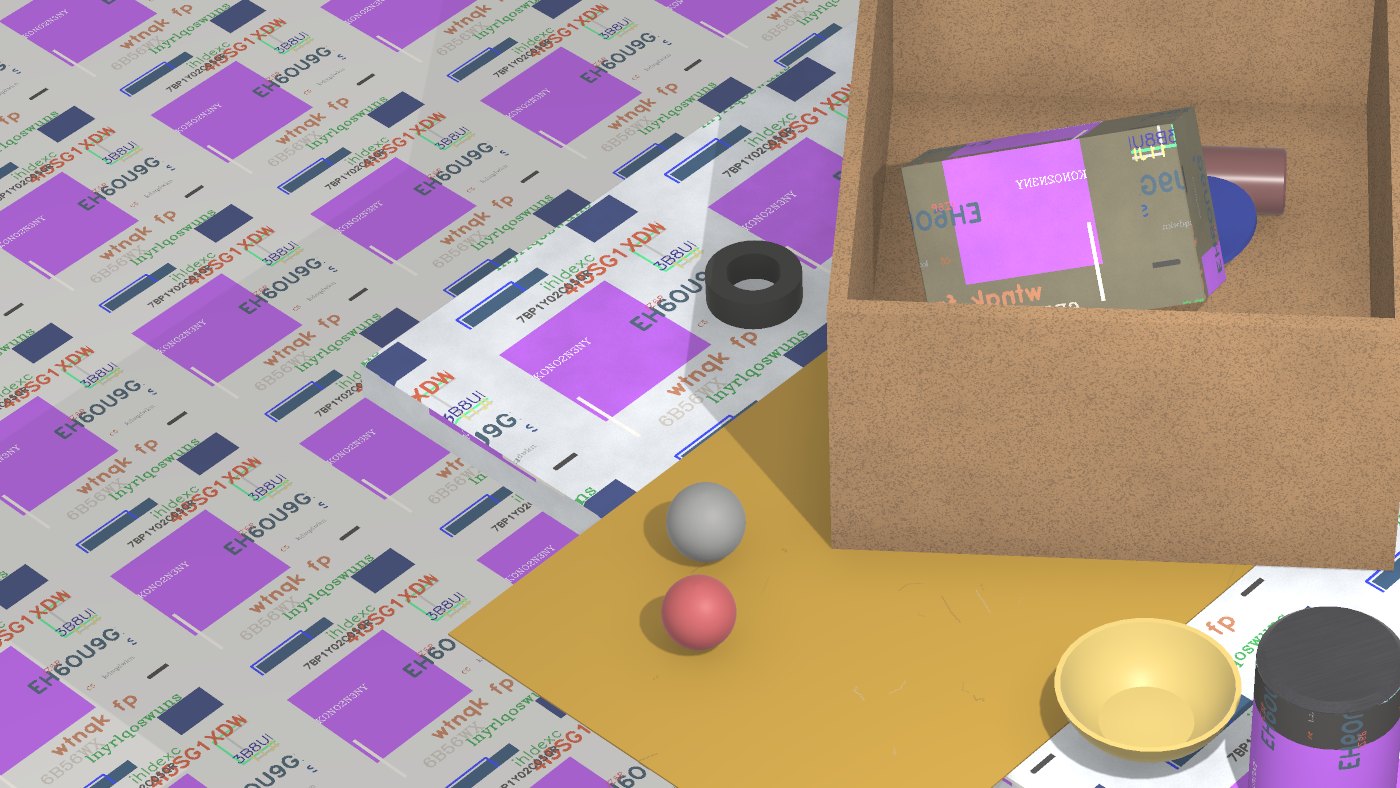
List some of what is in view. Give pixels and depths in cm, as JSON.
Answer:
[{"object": "box", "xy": [1069, 217], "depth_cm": 260.3}]

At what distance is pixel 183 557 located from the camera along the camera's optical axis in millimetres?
3471

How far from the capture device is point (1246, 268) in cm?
274.8

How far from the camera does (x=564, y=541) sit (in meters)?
3.471

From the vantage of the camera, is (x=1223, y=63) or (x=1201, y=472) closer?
(x=1201, y=472)

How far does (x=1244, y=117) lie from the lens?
2.849 meters

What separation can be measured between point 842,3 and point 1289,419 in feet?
4.843

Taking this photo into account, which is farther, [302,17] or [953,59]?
[302,17]

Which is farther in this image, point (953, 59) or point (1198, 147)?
point (953, 59)

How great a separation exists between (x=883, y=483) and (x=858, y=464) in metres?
0.019

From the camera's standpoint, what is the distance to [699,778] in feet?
8.110

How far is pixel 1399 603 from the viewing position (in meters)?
2.551

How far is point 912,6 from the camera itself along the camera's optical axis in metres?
2.834

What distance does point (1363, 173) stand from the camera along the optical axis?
2.807 m

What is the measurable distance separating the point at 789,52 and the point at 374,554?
0.647 metres

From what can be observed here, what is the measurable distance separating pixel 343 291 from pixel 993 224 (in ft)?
3.774

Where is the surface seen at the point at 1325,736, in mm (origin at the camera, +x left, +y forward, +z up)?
(-306, 2358, -168)

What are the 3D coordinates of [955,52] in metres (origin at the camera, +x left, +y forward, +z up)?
(-0.151, 2.854, 0.202)
